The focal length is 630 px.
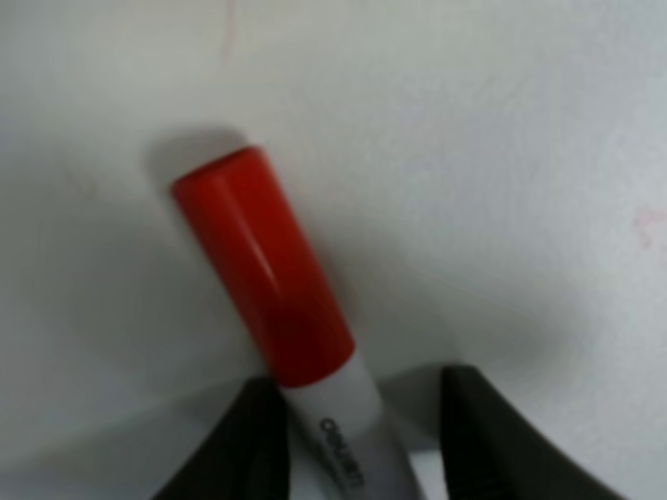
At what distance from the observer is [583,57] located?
104 millimetres

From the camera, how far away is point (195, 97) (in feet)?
0.340

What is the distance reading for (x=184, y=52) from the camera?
0.102 m

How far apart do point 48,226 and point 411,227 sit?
0.062 metres

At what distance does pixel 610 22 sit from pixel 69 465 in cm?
12.5

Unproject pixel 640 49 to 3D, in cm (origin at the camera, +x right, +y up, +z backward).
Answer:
(4.9, 3.3, -10.4)

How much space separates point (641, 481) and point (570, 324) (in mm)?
40

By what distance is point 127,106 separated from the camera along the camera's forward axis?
104mm

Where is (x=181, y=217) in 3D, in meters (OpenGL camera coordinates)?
(-0.027, 0.006, -0.109)

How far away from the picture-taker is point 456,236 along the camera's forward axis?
112mm

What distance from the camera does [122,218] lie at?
0.357ft

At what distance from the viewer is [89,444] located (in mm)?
121

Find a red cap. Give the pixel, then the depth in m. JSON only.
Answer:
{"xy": [262, 269], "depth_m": 0.099}

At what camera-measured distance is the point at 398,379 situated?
120mm

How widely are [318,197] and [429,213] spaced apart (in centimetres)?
2.0
